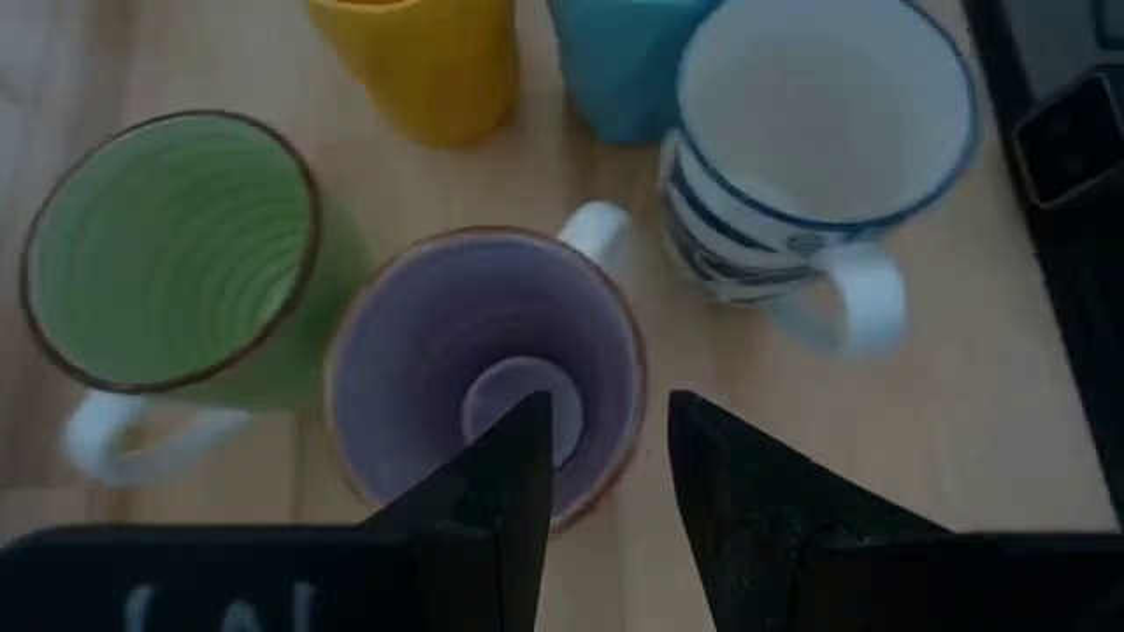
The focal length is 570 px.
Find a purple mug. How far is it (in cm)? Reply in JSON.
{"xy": [489, 318], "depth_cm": 19.5}
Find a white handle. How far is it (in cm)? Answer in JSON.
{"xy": [111, 411], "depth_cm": 16.5}
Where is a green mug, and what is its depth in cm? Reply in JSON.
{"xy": [197, 269], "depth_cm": 20.4}
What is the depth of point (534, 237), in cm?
15.8
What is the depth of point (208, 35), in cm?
31.1
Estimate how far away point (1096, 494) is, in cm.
22.7
